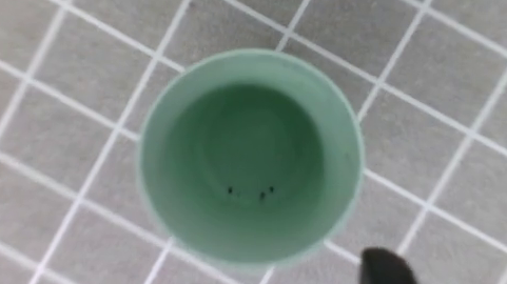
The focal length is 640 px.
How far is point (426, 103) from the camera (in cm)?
33.5
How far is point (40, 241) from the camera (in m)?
0.34
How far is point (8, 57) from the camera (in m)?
0.34
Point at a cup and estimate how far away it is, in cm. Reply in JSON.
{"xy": [250, 165], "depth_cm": 33.4}
